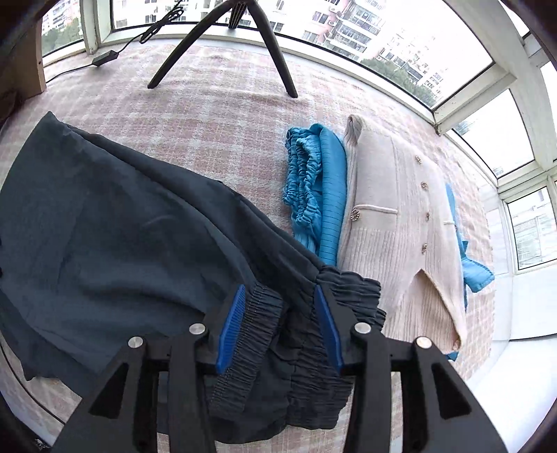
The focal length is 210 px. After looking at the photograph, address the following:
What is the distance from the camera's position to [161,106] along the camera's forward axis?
0.706ft

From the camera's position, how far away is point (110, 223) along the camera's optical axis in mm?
146

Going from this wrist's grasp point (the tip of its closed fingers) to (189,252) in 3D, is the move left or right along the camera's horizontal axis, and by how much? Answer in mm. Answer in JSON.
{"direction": "left", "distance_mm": 72}

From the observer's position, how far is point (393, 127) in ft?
1.171

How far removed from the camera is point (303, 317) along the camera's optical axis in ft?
0.514

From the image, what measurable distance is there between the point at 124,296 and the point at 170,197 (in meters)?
0.093

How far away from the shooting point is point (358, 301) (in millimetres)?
145

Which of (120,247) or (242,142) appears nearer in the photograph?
(120,247)

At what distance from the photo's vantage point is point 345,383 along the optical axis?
13.9cm

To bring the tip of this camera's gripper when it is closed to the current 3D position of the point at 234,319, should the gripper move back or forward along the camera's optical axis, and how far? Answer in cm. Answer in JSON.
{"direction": "back", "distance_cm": 4.1}

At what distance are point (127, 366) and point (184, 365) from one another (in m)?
0.024

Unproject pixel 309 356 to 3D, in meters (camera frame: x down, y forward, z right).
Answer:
(0.098, 0.150, 0.025)

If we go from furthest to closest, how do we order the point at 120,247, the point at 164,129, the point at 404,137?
the point at 404,137
the point at 164,129
the point at 120,247

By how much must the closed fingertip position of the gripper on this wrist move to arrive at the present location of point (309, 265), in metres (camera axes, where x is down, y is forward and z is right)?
(-0.012, 0.028, 0.022)

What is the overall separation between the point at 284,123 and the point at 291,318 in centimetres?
23.8

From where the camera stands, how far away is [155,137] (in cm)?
20.3

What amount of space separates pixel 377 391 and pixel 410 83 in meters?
0.554

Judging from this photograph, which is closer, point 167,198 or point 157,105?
point 167,198

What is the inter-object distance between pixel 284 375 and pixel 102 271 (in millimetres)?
177

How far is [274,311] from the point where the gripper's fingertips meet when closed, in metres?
0.038

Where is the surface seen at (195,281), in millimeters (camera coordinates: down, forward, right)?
(38, 158, -65)

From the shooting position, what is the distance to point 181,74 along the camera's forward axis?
0.237 m

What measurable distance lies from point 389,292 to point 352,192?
10.2cm

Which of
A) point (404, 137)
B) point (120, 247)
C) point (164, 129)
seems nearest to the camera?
point (120, 247)

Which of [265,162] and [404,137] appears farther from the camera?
[404,137]

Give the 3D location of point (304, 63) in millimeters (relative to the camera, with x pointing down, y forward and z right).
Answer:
(-339, 329, 53)

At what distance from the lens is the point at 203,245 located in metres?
0.162
